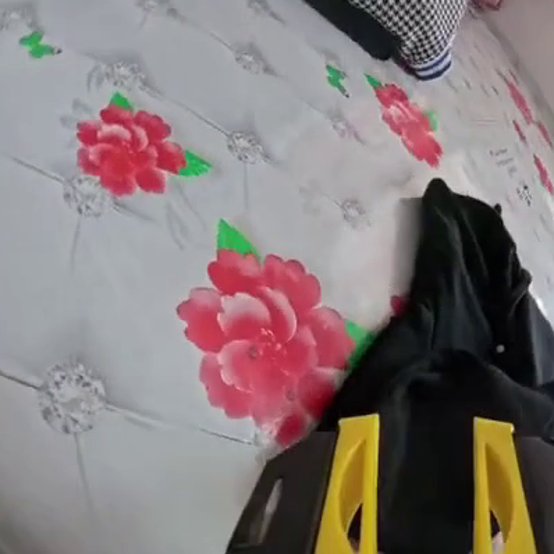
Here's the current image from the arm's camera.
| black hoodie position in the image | 475,340 |
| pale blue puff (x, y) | not in the image |
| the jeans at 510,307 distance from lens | jeans not found |
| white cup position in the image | no white cup in view |
